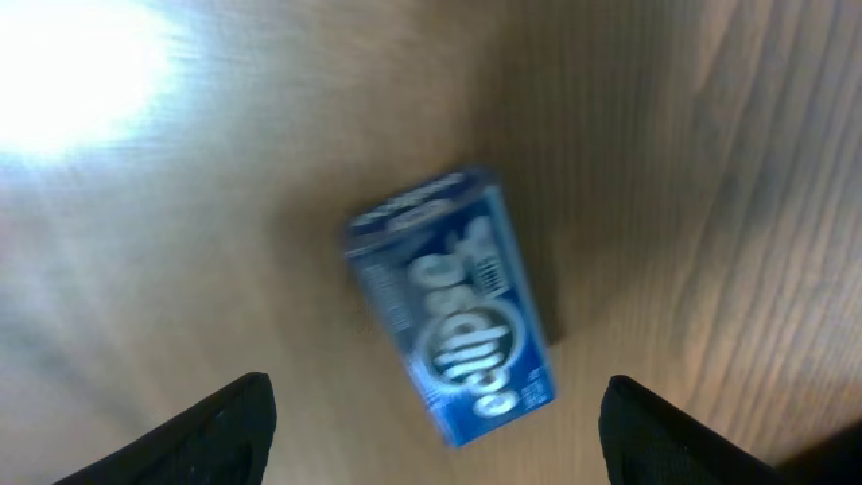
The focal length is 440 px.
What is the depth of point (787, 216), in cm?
15.8
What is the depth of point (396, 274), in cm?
10.2
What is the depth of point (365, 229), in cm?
10.7
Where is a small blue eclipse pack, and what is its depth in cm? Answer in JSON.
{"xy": [433, 247], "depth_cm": 10.1}
